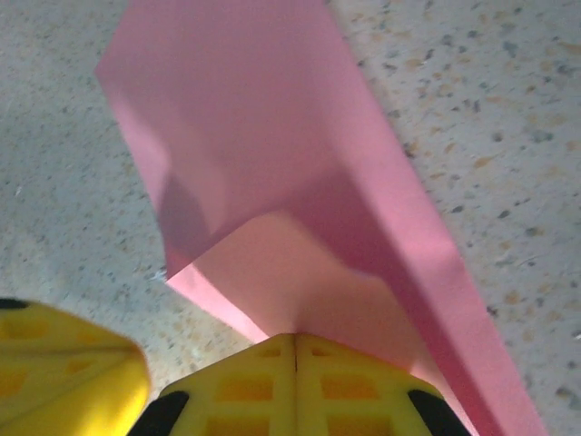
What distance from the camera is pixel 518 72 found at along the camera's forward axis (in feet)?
0.27

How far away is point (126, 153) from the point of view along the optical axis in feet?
0.54

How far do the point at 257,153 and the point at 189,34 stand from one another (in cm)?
6.4

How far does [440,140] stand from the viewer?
3.55 inches

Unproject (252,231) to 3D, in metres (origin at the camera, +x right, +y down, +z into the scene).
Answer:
(-0.013, 0.003, 0.120)

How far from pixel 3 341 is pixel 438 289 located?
0.334 feet

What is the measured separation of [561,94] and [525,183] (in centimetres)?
2.0

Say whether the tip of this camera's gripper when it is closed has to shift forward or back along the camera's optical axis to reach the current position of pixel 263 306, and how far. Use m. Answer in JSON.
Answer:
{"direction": "forward", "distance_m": 0.022}

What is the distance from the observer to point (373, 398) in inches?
2.64

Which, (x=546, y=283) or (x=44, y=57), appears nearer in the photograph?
(x=546, y=283)

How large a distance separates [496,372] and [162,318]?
11.8 cm

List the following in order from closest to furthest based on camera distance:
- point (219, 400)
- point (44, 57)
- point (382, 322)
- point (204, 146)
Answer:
1. point (219, 400)
2. point (382, 322)
3. point (204, 146)
4. point (44, 57)

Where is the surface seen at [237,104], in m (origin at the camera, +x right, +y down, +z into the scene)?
(-0.019, -0.042, 0.126)

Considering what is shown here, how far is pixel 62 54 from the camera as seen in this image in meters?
0.21

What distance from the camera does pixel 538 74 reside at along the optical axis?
3.14 inches

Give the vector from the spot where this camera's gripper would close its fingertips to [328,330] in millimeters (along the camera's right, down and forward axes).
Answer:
(9, -5, 6)

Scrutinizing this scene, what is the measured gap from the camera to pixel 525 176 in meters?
0.08

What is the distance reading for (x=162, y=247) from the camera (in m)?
0.15

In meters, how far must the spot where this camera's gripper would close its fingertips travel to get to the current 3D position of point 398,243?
0.04

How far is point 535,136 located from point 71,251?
20.5 centimetres

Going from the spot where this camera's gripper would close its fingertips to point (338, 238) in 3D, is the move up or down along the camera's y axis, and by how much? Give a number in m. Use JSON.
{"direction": "up", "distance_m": 0.030}

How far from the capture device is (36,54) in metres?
0.23

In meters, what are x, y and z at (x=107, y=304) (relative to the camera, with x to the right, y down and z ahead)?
(-0.086, 0.039, 0.165)

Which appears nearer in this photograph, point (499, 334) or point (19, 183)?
point (499, 334)

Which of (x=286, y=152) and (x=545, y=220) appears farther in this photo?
(x=286, y=152)

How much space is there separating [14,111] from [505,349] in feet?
1.01

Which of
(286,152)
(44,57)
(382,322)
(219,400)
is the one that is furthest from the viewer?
(44,57)
